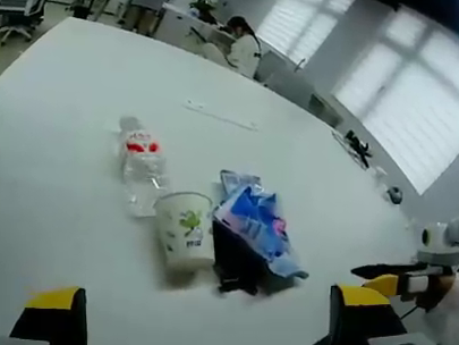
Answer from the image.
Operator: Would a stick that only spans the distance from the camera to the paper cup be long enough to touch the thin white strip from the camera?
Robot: no
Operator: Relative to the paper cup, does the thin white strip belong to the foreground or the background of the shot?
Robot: the background
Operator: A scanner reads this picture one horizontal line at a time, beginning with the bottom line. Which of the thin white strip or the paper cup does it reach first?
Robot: the paper cup
